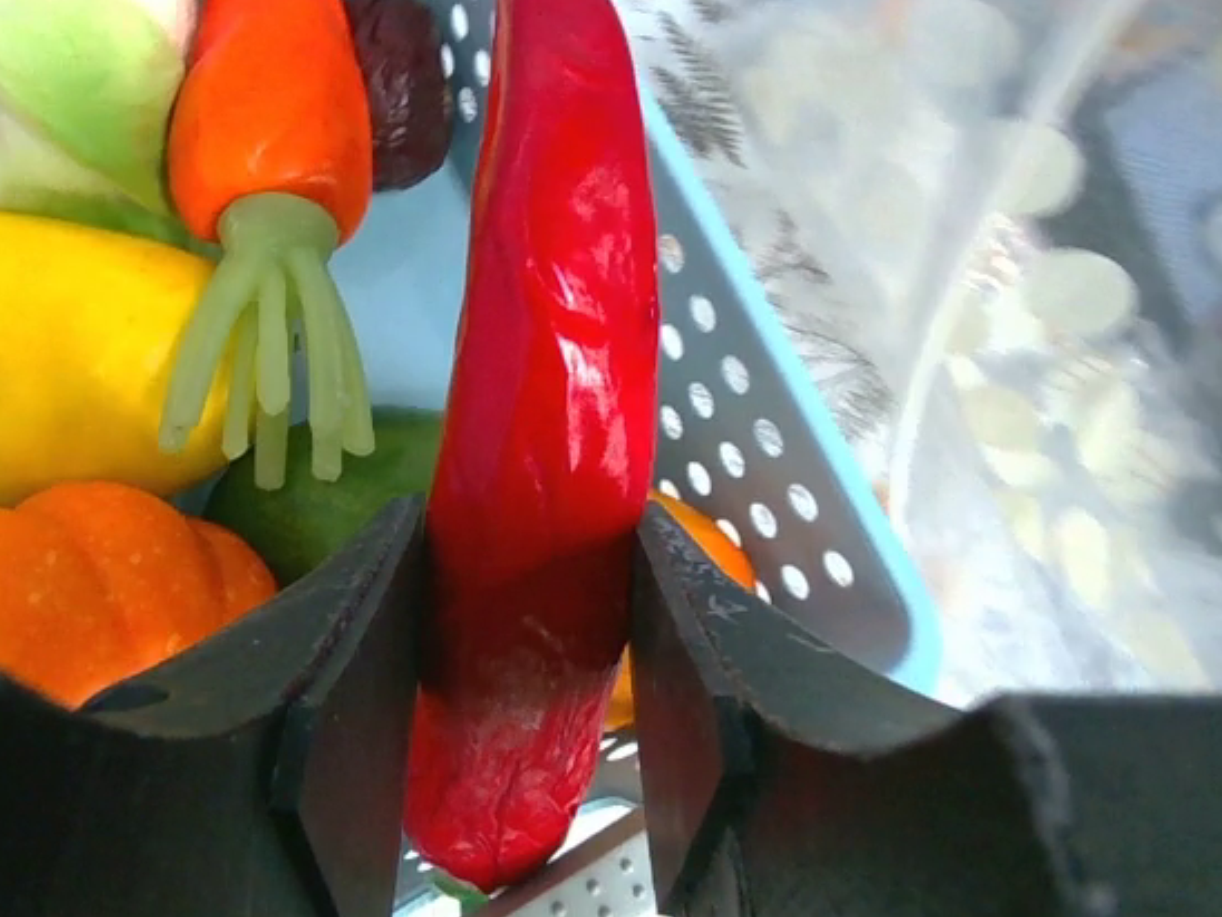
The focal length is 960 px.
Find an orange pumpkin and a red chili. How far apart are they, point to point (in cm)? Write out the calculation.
Orange pumpkin: at (34, 592), depth ~ 18.7 cm
Red chili: at (542, 369), depth ~ 11.6 cm
Difference in the image plane ~ 10.8 cm
Depth difference = 18.7 - 11.6 = 7.1 cm
Distance = sqrt(difference in the image plane**2 + depth difference**2) = sqrt(10.8**2 + 7.1**2) = 12.9 cm
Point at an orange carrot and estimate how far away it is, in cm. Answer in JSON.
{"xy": [268, 79], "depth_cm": 21.8}
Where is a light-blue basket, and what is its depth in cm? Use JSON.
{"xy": [792, 458], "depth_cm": 20.9}
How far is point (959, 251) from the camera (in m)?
0.39
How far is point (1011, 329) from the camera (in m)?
0.39
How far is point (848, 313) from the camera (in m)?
0.36
